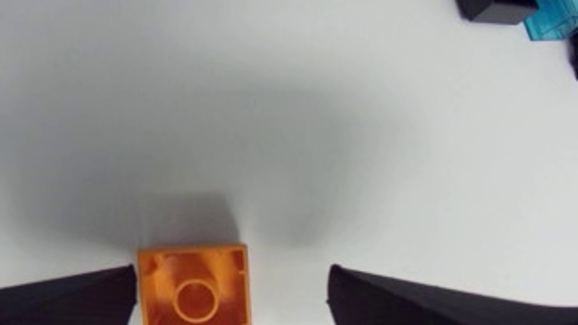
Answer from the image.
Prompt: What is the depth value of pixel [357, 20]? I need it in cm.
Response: about 15.4 cm

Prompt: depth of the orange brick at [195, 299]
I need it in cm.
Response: about 11.1 cm

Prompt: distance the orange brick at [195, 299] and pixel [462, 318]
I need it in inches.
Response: about 3.1 in

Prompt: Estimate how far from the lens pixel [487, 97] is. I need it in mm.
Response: about 162 mm

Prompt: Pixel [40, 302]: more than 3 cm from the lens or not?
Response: yes

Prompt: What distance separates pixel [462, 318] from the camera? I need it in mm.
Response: about 57 mm

